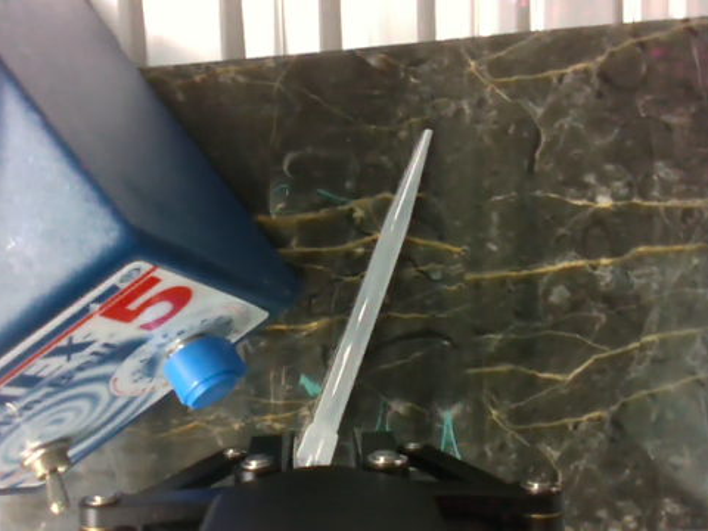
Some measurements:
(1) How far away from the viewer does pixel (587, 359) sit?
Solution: Approximately 29.1cm.
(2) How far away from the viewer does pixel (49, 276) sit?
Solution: Approximately 14.2cm.
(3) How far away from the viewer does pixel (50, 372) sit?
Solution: Approximately 17.1cm.
